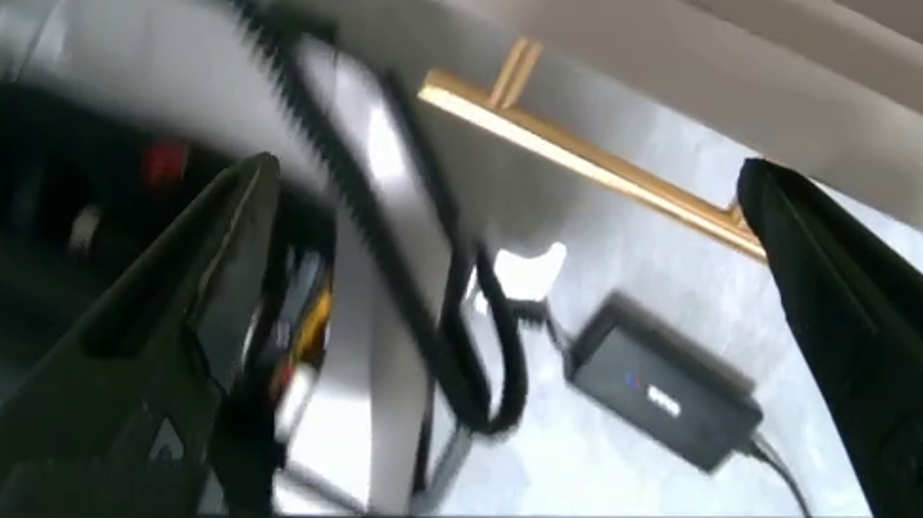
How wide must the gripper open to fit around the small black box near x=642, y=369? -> The estimated width of the small black box near x=642, y=369 is 11.3 cm.
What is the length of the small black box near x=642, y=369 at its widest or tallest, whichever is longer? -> The estimated length of the small black box near x=642, y=369 is 22.5 cm.
